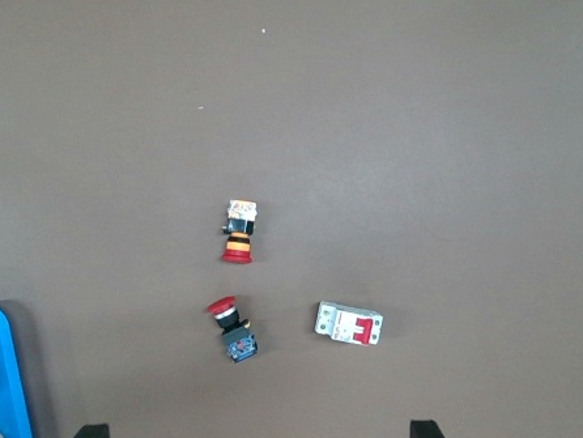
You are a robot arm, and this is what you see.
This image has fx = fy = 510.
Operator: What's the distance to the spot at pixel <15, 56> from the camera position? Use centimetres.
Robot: 65.0 centimetres.
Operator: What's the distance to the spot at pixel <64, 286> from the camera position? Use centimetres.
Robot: 64.6 centimetres.
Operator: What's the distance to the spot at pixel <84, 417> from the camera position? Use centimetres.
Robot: 64.3 centimetres.
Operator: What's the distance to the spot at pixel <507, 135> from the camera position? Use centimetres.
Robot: 66.4 centimetres.
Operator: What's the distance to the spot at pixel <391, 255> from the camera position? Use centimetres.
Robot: 65.8 centimetres.
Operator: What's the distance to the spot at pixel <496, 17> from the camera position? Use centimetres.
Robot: 66.5 centimetres.
